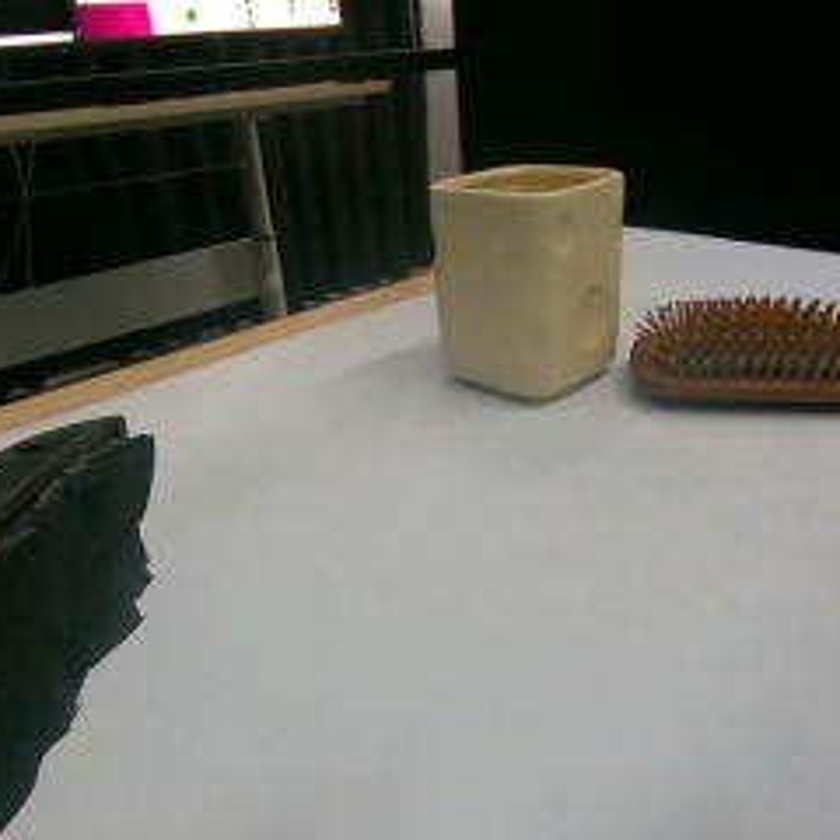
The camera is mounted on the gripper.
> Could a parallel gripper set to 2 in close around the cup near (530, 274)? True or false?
False.
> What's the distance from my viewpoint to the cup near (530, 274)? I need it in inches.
14.6 in.
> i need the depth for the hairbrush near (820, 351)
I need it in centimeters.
36.5 cm.
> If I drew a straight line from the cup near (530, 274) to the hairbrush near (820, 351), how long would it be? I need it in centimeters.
14.5 cm.
